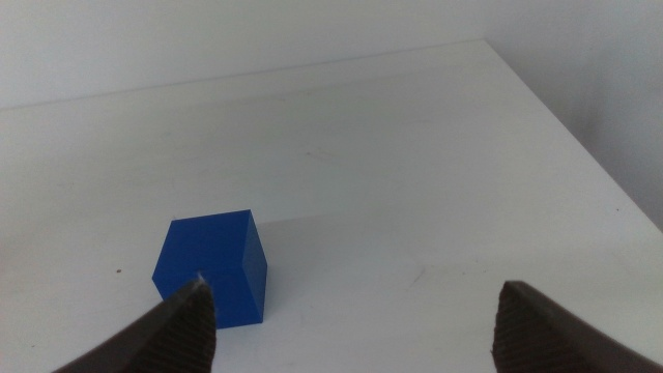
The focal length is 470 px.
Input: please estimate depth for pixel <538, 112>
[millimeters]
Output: 435 mm
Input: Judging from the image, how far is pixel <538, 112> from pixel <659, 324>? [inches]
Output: 10 in
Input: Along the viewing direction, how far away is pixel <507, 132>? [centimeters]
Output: 41 cm
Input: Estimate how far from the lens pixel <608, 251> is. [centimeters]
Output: 29 cm
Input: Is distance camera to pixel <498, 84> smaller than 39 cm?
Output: Nope
